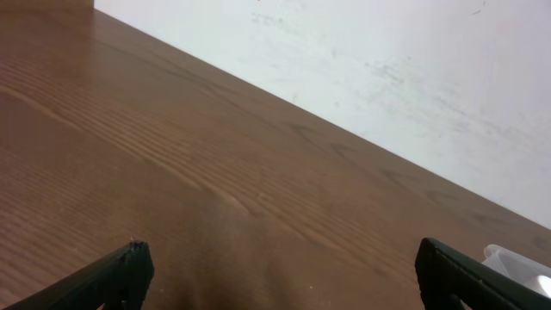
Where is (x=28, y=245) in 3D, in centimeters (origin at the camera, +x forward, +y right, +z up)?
(21.5, -19.4, -7.0)

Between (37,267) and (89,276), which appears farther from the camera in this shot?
(37,267)

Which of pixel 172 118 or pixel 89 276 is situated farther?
pixel 172 118

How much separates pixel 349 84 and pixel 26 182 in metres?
0.517

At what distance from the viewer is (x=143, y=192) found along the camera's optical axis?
11.59 inches

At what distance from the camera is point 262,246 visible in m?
0.297

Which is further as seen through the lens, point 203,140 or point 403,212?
point 403,212

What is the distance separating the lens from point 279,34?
55.4 cm

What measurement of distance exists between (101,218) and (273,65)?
440mm

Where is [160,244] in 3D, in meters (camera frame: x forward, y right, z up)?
(0.257, -0.109, -0.082)

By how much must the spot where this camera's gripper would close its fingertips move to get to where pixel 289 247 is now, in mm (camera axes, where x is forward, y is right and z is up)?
(215, 14, -68)

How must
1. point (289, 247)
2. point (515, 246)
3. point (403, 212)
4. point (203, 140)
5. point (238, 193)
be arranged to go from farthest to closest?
point (515, 246) > point (403, 212) > point (203, 140) > point (238, 193) > point (289, 247)

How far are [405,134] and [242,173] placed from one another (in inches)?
15.24

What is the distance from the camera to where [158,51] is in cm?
57.6

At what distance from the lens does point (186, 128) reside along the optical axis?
40.8 cm

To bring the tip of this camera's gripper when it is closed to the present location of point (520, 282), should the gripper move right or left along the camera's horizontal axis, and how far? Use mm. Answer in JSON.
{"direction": "right", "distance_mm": 226}

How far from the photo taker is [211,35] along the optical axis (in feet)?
1.933

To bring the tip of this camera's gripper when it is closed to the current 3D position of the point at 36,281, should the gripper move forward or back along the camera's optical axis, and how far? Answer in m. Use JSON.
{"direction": "forward", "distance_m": 0.105}

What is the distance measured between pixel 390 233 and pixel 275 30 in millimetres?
424

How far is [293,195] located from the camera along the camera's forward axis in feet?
1.249

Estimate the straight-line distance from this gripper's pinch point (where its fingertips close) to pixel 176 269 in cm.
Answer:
18.5

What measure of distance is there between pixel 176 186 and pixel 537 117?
2.094 feet

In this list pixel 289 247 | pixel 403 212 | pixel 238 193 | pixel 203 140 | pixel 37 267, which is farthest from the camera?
pixel 403 212

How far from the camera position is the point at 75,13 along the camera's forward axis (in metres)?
0.569

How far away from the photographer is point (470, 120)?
1.785ft

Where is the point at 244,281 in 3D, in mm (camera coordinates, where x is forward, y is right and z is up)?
(260, -32, -117)

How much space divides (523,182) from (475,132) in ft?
0.531
